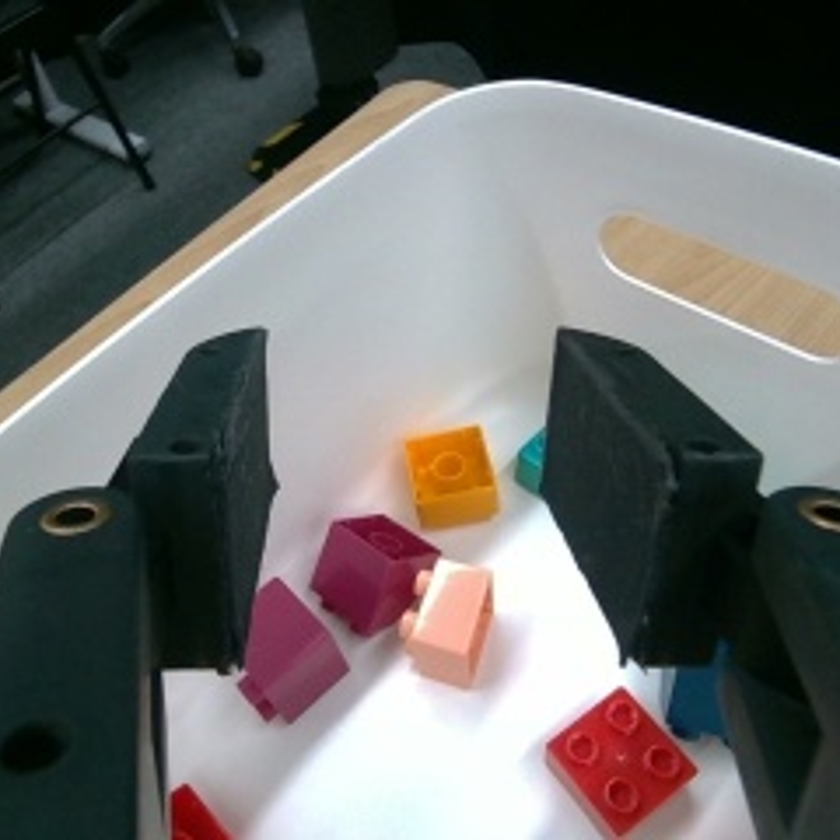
[request] Which way should the red brick at pixel <621, 757> slide to get farther from the centre of the photo, left or right?
[reply] right
[request] Using the usual image convention with the origin at the top-left corner, which has a greater row index: the red brick at pixel <621, 757> or the peach brick at pixel <453, 621>?
[reply] the red brick
[request] If this photo were rotated a quarter turn counterclockwise, would the red brick at pixel <621, 757> end up below or above the maroon brick at pixel <372, 572>?
[reply] above
[request] If the robot must leave behind whichever item appears nearer the bottom of the photo, which of the red brick at pixel <621, 757> or the maroon brick at pixel <372, 572> does it take?
[reply] the maroon brick
